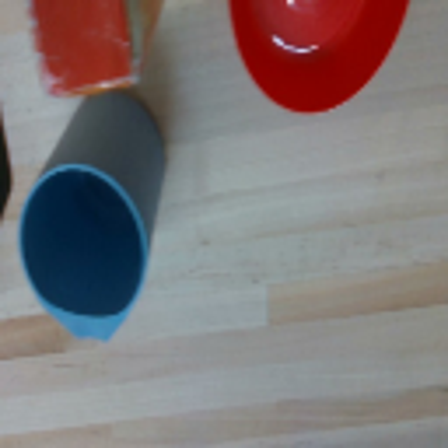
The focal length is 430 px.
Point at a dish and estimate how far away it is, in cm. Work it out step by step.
Position in the image: (316, 47)
Edges: (243, 56), (383, 56)
Size in the image = 383 - 243 = 140 px
True size ≈ 9.3 cm
Distance = focal length × true size / size in the image = 430 × 9.3 / 140 = 28.6 cm
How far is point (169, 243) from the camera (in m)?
0.37
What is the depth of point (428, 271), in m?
0.38
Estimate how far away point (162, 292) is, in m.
0.39
